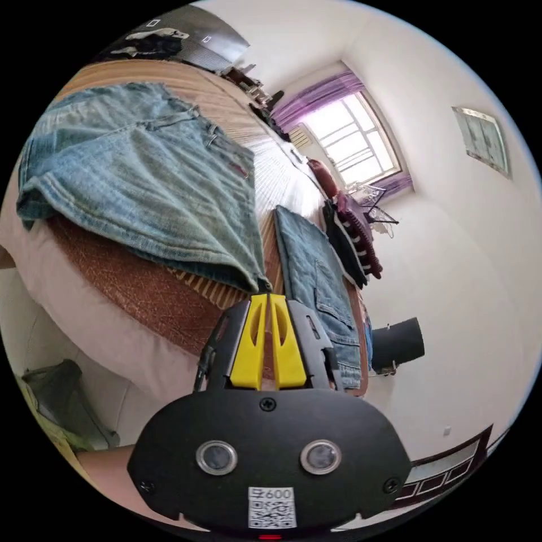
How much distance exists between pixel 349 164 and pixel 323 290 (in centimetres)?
718.8

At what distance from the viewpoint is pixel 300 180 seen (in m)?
1.319

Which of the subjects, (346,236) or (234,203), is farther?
(346,236)

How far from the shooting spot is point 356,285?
4.549 ft

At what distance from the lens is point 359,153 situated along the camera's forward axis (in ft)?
15.020

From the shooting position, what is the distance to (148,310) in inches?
8.78

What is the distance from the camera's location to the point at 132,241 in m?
0.216

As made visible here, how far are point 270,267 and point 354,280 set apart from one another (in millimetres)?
1182

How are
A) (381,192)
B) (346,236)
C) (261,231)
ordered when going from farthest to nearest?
(381,192)
(346,236)
(261,231)

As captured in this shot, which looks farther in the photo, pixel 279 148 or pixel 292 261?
pixel 279 148

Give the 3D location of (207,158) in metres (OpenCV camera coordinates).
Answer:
(-0.198, -0.392, 0.418)

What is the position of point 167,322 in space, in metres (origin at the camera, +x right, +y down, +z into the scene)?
(-0.177, 0.079, 0.243)

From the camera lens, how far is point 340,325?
25.75 inches

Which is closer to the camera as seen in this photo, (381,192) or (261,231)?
(261,231)

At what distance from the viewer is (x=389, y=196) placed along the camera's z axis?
4.893m

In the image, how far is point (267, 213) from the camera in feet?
2.055

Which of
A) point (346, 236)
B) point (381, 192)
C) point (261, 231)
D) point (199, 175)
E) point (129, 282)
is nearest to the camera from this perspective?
point (129, 282)

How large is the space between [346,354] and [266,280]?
534 mm

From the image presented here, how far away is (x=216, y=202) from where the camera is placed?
408mm

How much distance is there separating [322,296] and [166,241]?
0.588 meters

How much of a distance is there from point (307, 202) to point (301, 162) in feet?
3.594

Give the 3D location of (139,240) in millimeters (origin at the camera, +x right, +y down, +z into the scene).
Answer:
(-231, -68, 228)

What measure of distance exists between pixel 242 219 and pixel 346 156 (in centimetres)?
725.0
